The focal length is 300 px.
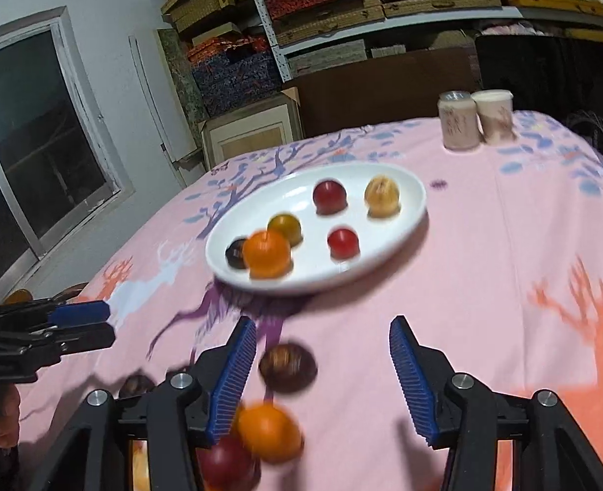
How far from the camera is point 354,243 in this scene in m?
0.28

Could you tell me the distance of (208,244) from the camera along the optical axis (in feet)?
1.12

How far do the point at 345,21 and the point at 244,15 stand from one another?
2.571 ft

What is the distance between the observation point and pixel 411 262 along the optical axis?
0.856 ft

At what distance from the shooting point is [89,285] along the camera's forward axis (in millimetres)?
455

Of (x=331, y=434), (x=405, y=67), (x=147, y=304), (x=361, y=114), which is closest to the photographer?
(x=331, y=434)

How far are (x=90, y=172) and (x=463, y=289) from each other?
64.39 inches

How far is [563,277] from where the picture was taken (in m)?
0.17

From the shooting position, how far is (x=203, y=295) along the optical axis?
0.33 metres

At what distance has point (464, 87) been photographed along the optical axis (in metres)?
1.02

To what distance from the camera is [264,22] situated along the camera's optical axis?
119.2 centimetres

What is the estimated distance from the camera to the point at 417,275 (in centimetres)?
24.4

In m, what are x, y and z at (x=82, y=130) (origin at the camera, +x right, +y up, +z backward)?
(-1.128, 0.575, -1.157)

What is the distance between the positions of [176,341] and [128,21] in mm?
1819

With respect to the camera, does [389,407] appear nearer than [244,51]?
Yes

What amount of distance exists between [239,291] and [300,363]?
5.41 inches

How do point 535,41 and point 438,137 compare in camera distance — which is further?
point 535,41

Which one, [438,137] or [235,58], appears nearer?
[438,137]

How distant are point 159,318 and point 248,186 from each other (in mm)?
319

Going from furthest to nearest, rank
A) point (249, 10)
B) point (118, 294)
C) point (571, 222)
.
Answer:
point (249, 10)
point (118, 294)
point (571, 222)

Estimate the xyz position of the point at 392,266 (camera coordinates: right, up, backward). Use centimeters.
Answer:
(8.2, -1.9, -26.4)

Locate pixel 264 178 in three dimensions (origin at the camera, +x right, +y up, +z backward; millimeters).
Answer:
(-73, 129, -574)

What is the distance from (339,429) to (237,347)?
0.11 meters
